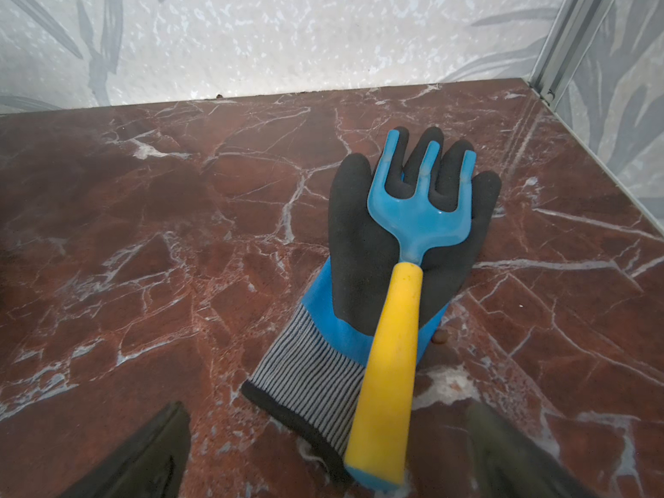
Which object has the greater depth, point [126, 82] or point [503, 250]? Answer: Point [126, 82], it's more distant.
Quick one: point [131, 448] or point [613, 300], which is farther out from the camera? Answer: Point [613, 300] is deeper.
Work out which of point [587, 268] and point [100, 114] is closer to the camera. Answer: Point [587, 268] is closer to the camera.
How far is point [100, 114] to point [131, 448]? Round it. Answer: approx 17 inches
